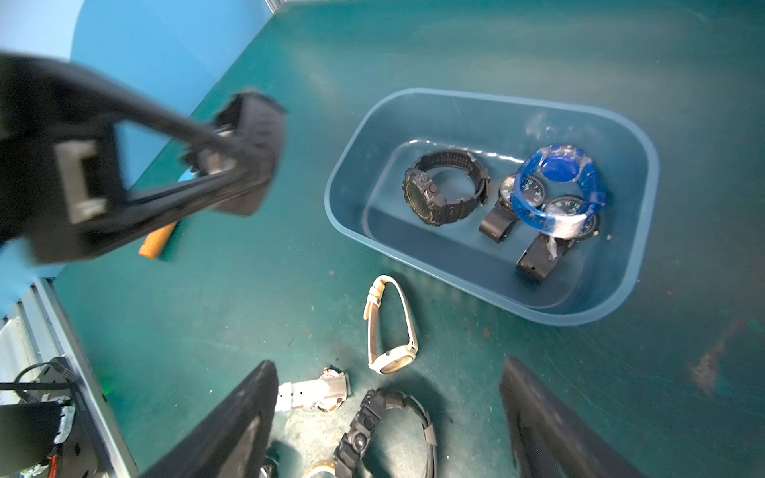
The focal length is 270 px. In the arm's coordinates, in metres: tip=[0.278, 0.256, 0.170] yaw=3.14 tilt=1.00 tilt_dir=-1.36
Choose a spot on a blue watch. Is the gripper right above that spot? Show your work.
Blue watch: pixel (556, 185)
Where the gripper would land: (439, 388)
Error right in the picture ≈ 0.130 m
Error up in the picture ≈ 0.162 m
Picture right, in the arm's axes = (cos(yaw), sin(yaw)) = (cos(3.14), sin(3.14)) = (-1.000, 0.002)
Picture up, in the arm's axes = (-sin(yaw), cos(yaw)) = (-0.002, -1.000)
Move = error right × picture right + error up × picture up = 0.130 × (-1.000, 0.002) + 0.162 × (-0.002, -1.000) = (-0.130, -0.162) m
Goal = tip + move = (0.278, 0.256) + (-0.130, -0.162) = (0.148, 0.094) m
Length of the move = √((-0.130)² + (-0.162)²) = 0.208 m
Lined up (within 0.02 m)? 0.208 ≥ 0.02, so no
